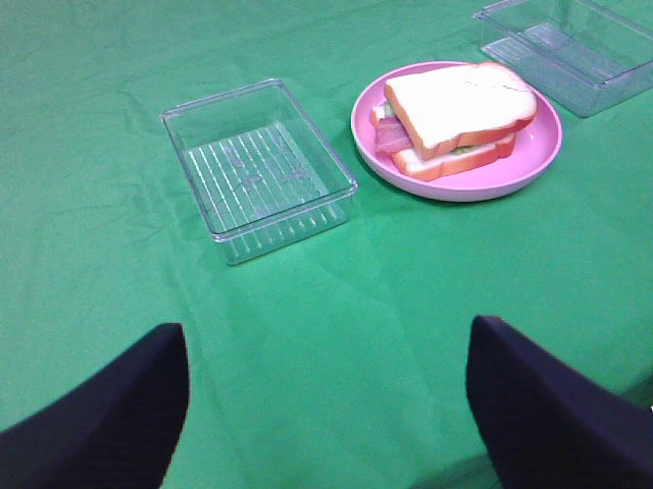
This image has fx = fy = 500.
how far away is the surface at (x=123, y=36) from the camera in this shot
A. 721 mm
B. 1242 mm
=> A
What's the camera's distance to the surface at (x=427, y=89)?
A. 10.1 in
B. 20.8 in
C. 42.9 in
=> B
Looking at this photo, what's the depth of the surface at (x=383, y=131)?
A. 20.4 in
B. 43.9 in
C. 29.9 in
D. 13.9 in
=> A
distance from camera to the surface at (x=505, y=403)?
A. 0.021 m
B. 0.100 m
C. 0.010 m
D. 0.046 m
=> B
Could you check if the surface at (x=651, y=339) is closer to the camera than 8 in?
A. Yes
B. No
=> B
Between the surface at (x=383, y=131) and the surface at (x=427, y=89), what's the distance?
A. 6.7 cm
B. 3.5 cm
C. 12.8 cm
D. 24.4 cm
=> A
